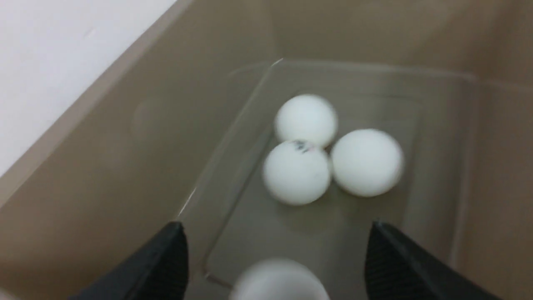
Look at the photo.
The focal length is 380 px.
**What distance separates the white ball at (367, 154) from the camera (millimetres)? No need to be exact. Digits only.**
218

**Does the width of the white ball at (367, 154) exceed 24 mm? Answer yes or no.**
yes

